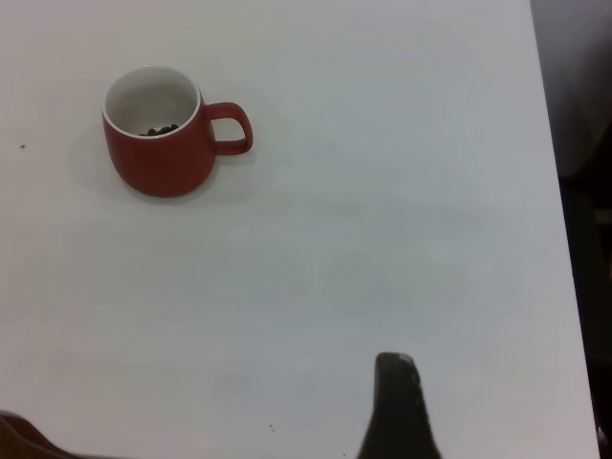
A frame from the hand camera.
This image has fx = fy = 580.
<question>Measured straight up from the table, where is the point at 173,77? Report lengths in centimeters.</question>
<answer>Approx. 7.7 centimeters.</answer>
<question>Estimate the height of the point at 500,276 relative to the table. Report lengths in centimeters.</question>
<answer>Approx. 0.0 centimeters.</answer>
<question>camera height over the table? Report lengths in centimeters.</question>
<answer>Approx. 46.1 centimeters.</answer>
